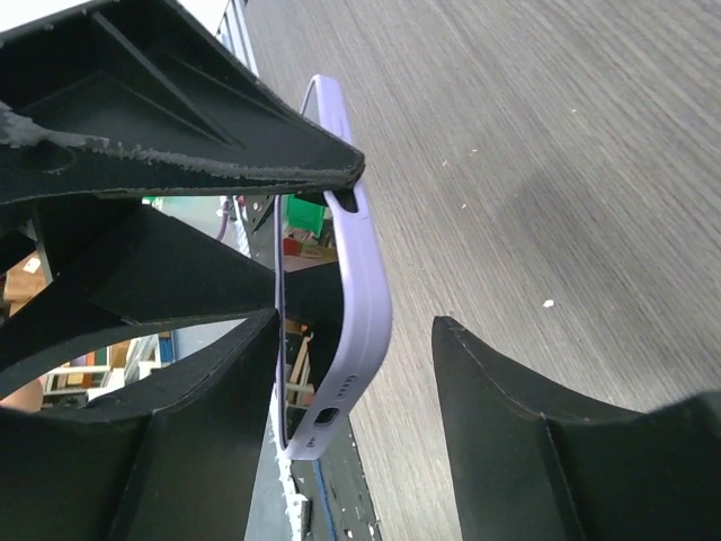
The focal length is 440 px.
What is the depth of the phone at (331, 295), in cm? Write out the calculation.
True span ≈ 7.1 cm
Edge pixels: (330, 441), (333, 193)
Apparent span = √((333 - 330)² + (441 - 193)²) = 248 px
Distance from the camera = focal length × true span / apparent span = 440 × 7.1 / 248 = 12.6 cm
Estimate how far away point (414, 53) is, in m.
0.316
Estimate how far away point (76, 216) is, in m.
0.156
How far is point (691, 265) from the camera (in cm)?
17.2
